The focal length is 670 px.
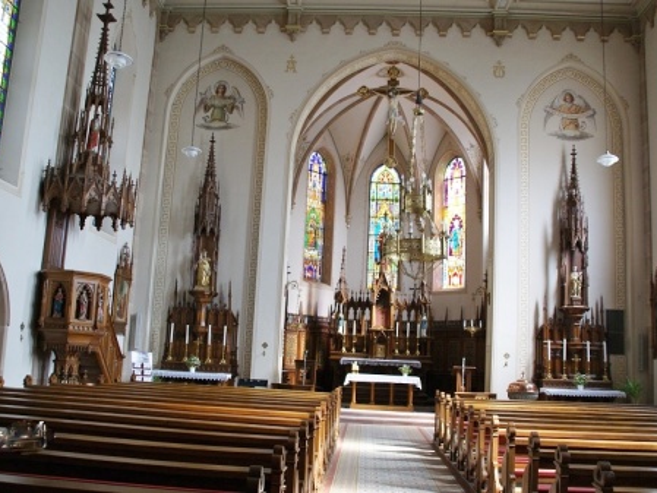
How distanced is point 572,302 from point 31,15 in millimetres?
13654

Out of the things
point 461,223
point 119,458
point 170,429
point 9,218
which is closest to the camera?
point 119,458

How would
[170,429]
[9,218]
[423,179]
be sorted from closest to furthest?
[170,429], [9,218], [423,179]

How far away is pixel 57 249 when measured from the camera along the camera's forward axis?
1283cm

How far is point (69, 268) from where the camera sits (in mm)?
13350

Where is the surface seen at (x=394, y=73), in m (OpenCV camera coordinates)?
(1.93, -5.07, 19.70)

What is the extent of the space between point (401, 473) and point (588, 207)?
11.0 m

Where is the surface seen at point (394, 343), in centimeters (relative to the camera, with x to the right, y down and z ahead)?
(223, 328, 2276)

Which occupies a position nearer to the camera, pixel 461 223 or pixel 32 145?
pixel 32 145

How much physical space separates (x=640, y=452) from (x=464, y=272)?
19895 millimetres

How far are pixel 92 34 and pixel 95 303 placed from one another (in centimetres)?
600

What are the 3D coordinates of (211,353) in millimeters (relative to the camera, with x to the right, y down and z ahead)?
(-3040, 2772, 17321)

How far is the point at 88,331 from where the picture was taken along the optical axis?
39.7ft

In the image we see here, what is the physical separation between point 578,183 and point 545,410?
377 inches

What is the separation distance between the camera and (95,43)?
569 inches

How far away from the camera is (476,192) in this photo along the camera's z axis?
24.9m

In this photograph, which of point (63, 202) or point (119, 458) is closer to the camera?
point (119, 458)

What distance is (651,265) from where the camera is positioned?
16826 mm

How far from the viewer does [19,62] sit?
12.1m

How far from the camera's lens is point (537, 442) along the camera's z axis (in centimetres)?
532

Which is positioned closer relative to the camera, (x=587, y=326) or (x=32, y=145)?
(x=32, y=145)

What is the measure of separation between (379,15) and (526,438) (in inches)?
585

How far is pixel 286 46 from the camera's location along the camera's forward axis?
18.9m
